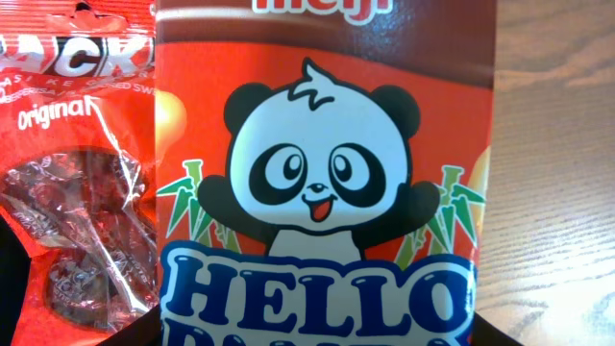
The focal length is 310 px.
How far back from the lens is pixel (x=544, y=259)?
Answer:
approximately 25.3 centimetres
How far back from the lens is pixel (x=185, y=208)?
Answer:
approximately 5.6 centimetres
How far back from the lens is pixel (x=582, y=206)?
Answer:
approximately 25.5 centimetres
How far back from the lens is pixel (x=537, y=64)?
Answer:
approximately 23.4 centimetres
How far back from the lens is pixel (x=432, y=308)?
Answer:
approximately 5.4 centimetres
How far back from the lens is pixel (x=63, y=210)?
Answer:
approximately 11.5 centimetres
